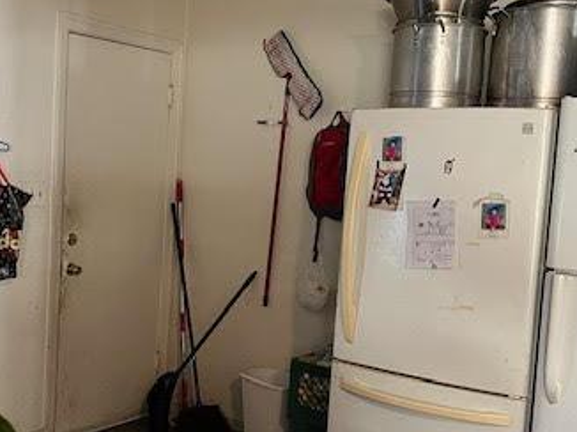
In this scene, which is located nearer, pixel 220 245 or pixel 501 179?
pixel 501 179

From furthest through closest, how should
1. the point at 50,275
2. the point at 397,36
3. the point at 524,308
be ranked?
the point at 50,275
the point at 397,36
the point at 524,308

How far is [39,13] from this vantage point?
3.69 meters

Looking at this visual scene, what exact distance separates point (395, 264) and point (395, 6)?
1030 millimetres

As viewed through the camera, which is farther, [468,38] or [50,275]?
[50,275]

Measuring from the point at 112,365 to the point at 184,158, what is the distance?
3.81ft

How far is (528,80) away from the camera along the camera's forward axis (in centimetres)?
294

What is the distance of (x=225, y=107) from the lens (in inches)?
172

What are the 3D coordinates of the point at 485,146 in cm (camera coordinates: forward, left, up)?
(281, -65, 23)

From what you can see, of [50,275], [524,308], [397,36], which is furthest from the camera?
[50,275]

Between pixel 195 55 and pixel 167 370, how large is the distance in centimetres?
172

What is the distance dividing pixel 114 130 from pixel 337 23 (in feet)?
3.91

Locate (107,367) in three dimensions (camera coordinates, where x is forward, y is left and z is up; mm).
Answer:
(4228, 925, -771)

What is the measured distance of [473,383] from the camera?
9.22ft

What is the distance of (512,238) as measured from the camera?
275 centimetres

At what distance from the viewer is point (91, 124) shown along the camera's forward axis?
399 centimetres

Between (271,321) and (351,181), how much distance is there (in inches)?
53.4

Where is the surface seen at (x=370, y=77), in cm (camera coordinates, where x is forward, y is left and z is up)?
(389, -38, 64)

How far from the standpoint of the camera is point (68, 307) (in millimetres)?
3972

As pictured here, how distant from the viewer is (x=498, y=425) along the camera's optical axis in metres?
2.76

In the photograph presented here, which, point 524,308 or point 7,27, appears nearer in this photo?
point 524,308

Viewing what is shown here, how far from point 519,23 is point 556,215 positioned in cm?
73

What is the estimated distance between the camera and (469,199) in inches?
112
